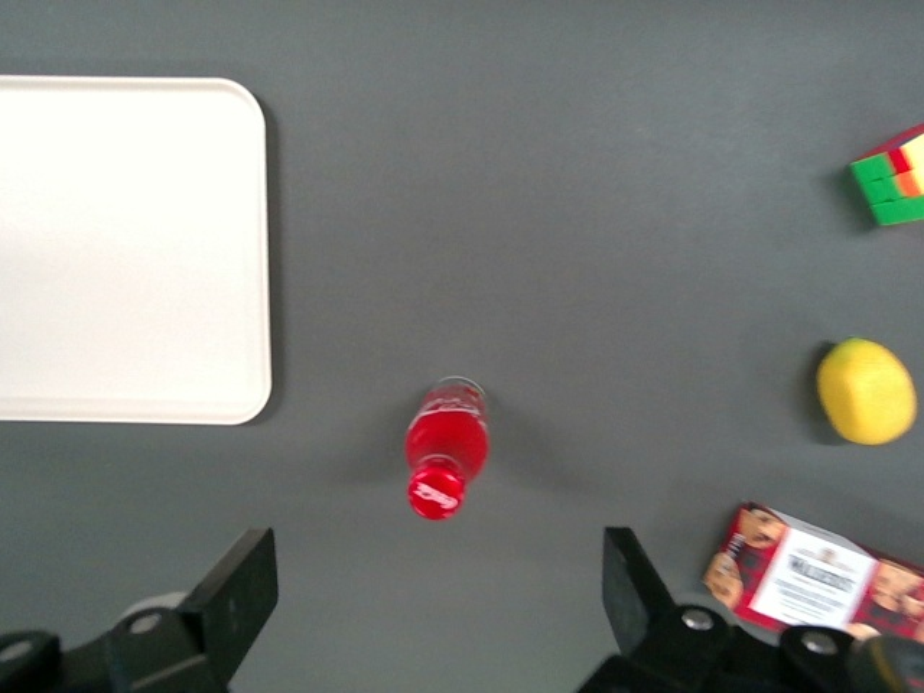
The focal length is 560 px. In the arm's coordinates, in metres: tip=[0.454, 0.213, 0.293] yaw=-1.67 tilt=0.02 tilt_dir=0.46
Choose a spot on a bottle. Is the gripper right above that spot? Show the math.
Bottle: at (448, 446)
Going straight down, the gripper lands at: (462, 373)
Offset right in the picture ≈ -0.005 m
Offset up in the picture ≈ -0.020 m
Picture right, in the arm's axes = (cos(yaw), sin(yaw)) = (cos(-1.67), sin(-1.67)) = (-0.099, -0.995)
Picture up, in the arm's axes = (-sin(yaw), cos(yaw)) = (0.995, -0.099)
Move = offset right × picture right + offset up × picture up = -0.005 × (-0.099, -0.995) + (-0.020) × (0.995, -0.099) = (-0.019, 0.007) m
New position = tip + move = (0.454, 0.213) + (-0.019, 0.007) = (0.435, 0.220) m
Distance to move = √((-0.019)² + 0.007²) = 0.02025 m
Lined up (within 0.02 m)? 0.02025 ≥ 0.02, so no
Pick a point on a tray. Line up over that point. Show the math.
Tray: at (136, 282)
Going straight down, the gripper lands at: (462, 373)
Offset right in the picture ≈ -0.255 m
Offset up in the picture ≈ 0.078 m
Picture right, in the arm's axes = (cos(yaw), sin(yaw)) = (cos(-1.67), sin(-1.67)) = (-0.099, -0.995)
Picture up, in the arm's axes = (-sin(yaw), cos(yaw)) = (0.995, -0.099)
Move = offset right × picture right + offset up × picture up = -0.255 × (-0.099, -0.995) + 0.078 × (0.995, -0.099) = (0.103, 0.246) m
New position = tip + move = (0.454, 0.213) + (0.103, 0.246) = (0.557, 0.459) m
Distance to move = √(0.103² + 0.246²) = 0.267 m
Lined up already (within 0.02 m)? 0.267 ≥ 0.02, so no
